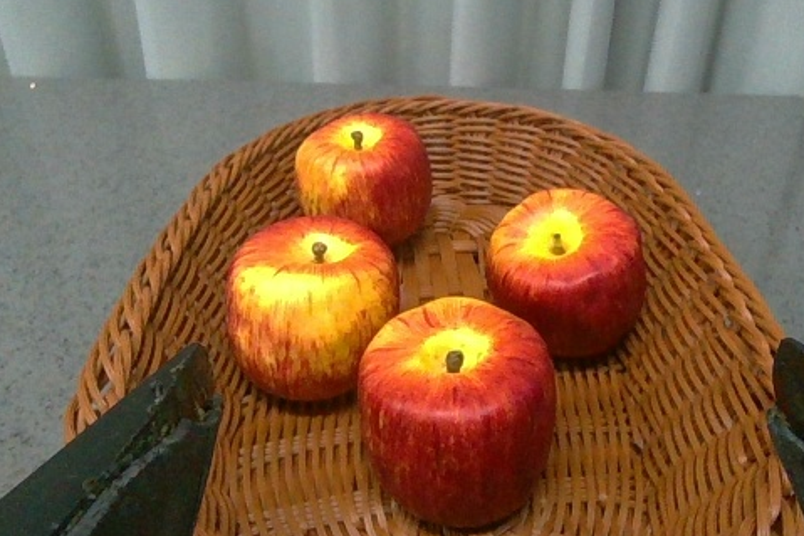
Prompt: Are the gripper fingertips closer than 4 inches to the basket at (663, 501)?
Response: no

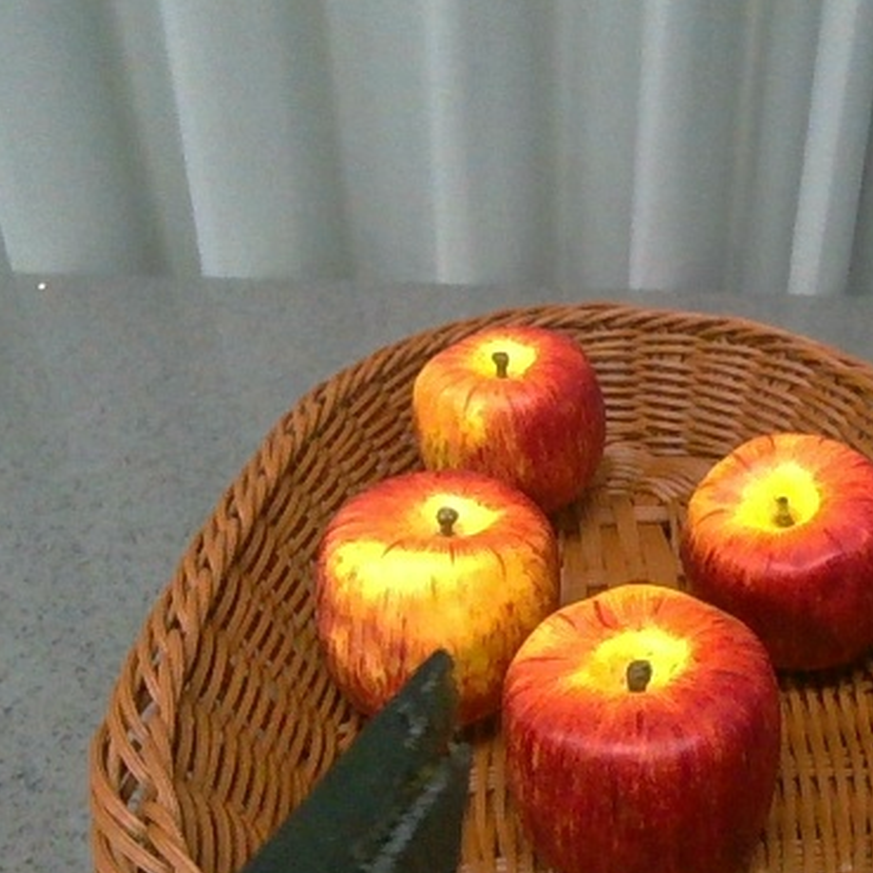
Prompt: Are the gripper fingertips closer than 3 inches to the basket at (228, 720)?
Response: no

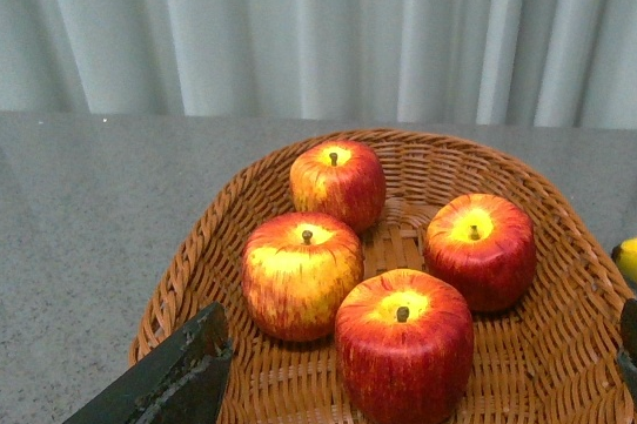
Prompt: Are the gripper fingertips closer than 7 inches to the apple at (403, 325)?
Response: yes

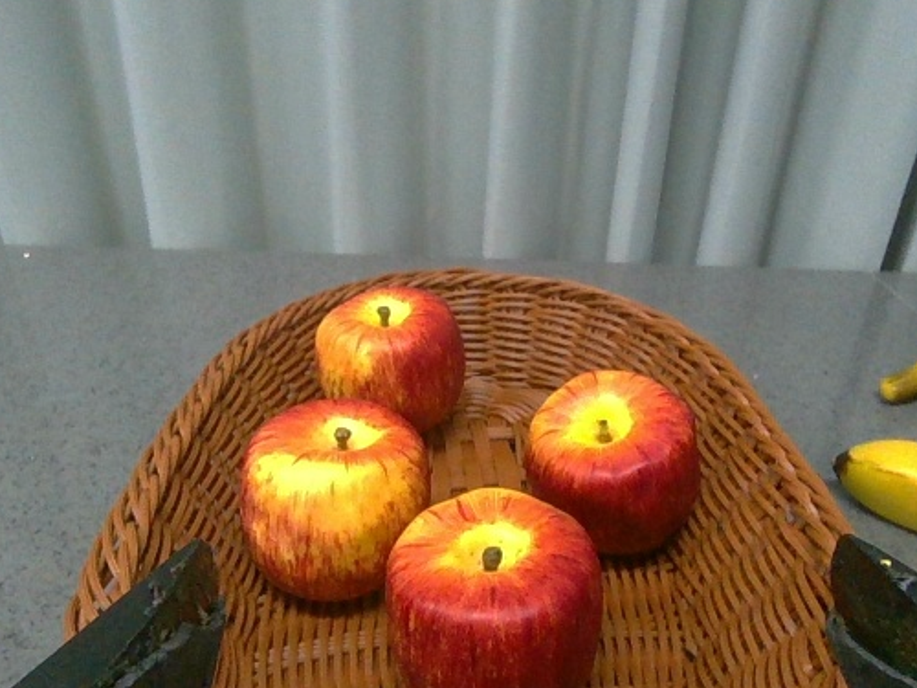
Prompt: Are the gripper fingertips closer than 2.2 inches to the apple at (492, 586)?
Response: no

